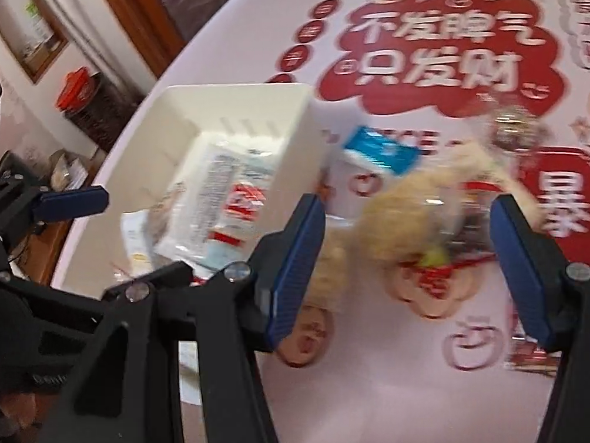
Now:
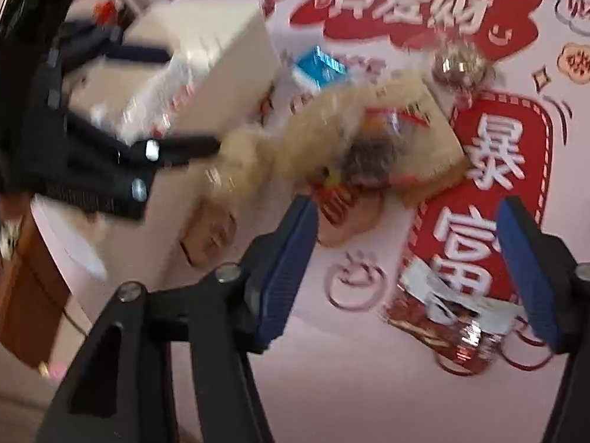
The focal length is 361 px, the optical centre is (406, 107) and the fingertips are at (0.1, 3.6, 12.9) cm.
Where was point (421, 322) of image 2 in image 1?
[545, 361]
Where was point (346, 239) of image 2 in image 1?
[454, 309]
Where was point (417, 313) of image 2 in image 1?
[539, 354]
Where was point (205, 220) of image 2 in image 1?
[298, 321]
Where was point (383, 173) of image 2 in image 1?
[485, 246]
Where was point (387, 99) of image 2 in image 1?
[459, 172]
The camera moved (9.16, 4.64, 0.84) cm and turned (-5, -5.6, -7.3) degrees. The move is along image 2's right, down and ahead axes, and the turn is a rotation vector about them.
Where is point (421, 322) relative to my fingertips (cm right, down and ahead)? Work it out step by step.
Same point in image 1: (545, 361)
Lens distortion: too large to triangulate
Depth ≈ 20.1 cm
Right of the camera ≈ 0.9 cm
Down from the camera ≈ 13.7 cm
Offset = (right, down, depth) - fingertips = (0.9, 13.7, 20.1) - (0.1, 3.6, 12.9) = (0.8, 10.1, 7.2) cm
Between the fingers? no
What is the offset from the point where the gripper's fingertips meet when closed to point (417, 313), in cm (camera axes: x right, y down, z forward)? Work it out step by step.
Same point in image 1: (539, 354)
Lens distortion: too large to triangulate
Depth ≈ 20.5 cm
Right of the camera ≈ 0.7 cm
Down from the camera ≈ 13.2 cm
Offset = (right, down, depth) - fingertips = (0.7, 13.2, 20.5) - (0.1, 3.6, 12.9) = (0.6, 9.6, 7.6) cm
Between the fingers? no
